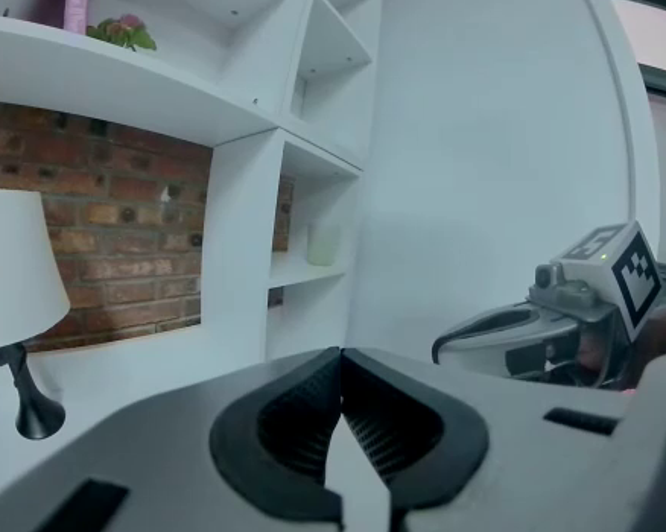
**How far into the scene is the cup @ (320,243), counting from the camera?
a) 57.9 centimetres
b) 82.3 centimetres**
a) 57.9 centimetres

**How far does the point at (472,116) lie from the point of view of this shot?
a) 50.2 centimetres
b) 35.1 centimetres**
a) 50.2 centimetres

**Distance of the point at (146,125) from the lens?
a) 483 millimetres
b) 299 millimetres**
b) 299 millimetres

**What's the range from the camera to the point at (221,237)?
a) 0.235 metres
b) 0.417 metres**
b) 0.417 metres

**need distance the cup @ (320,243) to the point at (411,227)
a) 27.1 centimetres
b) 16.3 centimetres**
a) 27.1 centimetres

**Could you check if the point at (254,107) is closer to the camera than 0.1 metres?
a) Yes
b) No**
b) No

